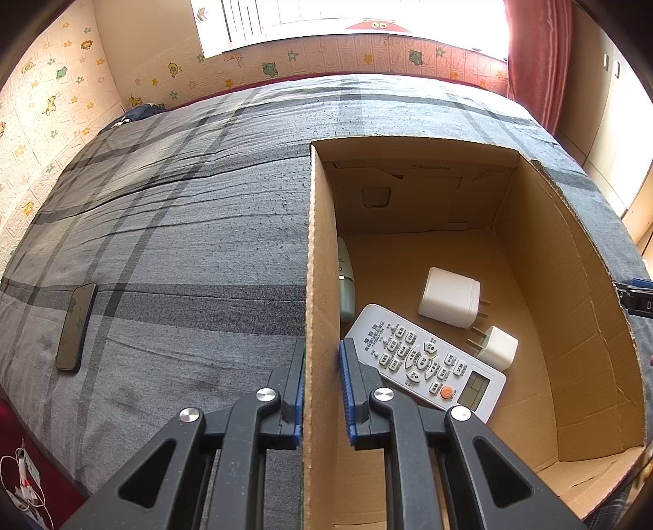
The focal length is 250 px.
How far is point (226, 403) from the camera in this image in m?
0.18

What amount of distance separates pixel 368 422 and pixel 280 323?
162 millimetres

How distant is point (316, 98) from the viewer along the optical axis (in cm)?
54.4

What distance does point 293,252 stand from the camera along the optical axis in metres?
0.27

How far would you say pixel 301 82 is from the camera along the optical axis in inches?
24.69

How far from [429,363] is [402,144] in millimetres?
181

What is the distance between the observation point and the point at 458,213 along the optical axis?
0.803 feet

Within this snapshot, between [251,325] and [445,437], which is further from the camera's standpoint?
[251,325]

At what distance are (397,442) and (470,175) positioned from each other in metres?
0.25

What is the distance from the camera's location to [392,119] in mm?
446

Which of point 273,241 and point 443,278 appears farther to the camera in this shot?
point 273,241

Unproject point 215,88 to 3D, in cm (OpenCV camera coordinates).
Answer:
(-56.0, -101.3, 93.8)

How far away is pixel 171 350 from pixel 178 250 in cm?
14.3

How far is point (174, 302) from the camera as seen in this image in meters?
0.25

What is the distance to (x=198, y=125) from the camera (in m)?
0.55

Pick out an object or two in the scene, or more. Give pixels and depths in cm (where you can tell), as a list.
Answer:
- green tube [345, 285]
- remote [425, 363]: 16.6 cm
- cardboard box [320, 253]: 13.2 cm

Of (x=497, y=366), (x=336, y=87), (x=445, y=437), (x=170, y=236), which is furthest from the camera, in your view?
(x=336, y=87)

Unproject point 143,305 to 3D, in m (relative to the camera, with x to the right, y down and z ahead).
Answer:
(-0.217, 0.029, 0.250)
